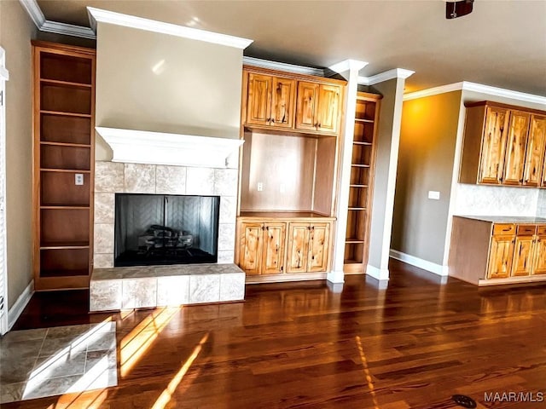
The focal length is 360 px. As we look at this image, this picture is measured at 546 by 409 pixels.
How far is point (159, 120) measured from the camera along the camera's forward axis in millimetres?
3760

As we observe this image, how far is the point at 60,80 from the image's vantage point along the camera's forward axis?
389 centimetres

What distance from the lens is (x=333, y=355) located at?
2.81 meters

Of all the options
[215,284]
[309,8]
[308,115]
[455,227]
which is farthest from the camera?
[455,227]

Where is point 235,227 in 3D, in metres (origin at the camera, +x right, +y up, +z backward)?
(-0.43, -0.26, -4.23)

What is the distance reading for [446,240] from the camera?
5.40m

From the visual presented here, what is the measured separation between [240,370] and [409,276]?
3488 mm

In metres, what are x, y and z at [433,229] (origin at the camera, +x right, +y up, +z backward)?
(2.46, -0.39, -5.59)

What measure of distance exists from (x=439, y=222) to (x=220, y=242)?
134 inches

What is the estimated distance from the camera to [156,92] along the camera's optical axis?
12.2ft

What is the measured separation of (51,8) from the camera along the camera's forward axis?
344 centimetres

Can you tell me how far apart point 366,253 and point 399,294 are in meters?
0.91

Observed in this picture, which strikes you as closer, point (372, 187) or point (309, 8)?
point (309, 8)

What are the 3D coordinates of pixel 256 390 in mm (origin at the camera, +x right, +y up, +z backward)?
(-106, -1188, -2324)

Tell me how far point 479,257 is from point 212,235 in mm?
3654

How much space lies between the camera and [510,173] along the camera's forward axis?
533 cm

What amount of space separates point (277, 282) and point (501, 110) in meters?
3.95

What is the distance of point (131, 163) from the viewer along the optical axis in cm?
365

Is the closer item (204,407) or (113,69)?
(204,407)

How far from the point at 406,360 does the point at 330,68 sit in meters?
3.63

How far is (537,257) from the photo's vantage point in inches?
206

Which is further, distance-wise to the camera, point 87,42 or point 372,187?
point 372,187

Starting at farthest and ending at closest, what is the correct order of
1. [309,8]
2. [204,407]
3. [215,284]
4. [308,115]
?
[308,115] > [215,284] > [309,8] > [204,407]
